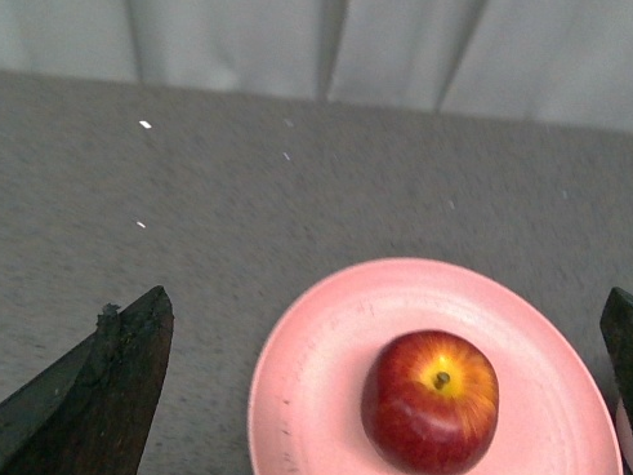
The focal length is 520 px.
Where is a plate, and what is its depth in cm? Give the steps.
Position in the image: (553, 458)
Endpoints: (252, 385), (594, 385)
Apparent size = 594 - 252 = 342 px
Real size ≈ 22.2 cm
Depth = focal length · real size / apparent size = 520 · 22.2 / 342 = 33.8 cm
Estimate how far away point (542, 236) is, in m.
0.47
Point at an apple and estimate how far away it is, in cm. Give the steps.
Position in the image: (429, 404)
Endpoints: (408, 471), (454, 334)
Apparent size = √((454 - 408)² + (471 - 334)²) = 145 px
Real size ≈ 7.7 cm
Depth = focal length · real size / apparent size = 520 · 7.7 / 145 = 27.6 cm
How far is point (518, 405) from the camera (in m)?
0.34
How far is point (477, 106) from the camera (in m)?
0.57
